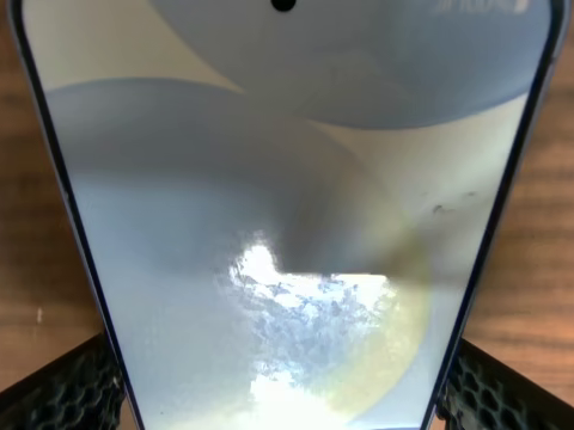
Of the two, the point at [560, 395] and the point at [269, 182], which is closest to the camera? The point at [269, 182].
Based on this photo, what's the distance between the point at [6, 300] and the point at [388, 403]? 92 mm.
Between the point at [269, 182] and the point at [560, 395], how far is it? 106 mm.
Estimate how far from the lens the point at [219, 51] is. 55 mm.
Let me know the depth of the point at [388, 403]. 90 mm.
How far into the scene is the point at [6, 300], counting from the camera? 90 mm.
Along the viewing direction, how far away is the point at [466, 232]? 68 mm.
